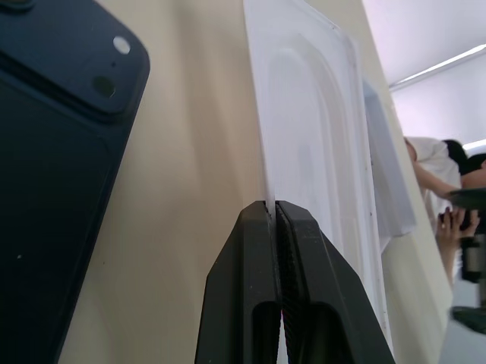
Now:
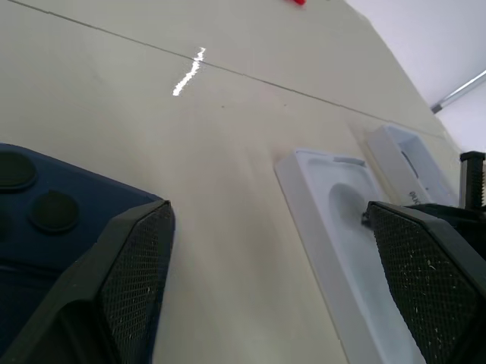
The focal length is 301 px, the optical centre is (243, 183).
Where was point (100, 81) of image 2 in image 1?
out of view
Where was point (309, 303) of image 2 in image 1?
hidden
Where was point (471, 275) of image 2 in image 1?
on the gripper
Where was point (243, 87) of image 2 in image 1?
out of view
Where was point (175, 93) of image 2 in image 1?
out of view
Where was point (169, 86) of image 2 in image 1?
out of view
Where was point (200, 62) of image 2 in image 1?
out of view
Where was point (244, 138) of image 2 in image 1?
[220, 38]
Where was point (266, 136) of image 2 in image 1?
[241, 46]
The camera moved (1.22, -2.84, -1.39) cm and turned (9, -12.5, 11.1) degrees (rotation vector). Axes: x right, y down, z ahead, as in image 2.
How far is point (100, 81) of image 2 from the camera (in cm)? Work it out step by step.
Match in image 1: out of view, so can't triangulate
Depth by eye ≈ 16.4 cm
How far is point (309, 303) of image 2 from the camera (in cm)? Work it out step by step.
Match in image 1: hidden, so can't triangulate
Depth by eye ≈ 17.1 cm
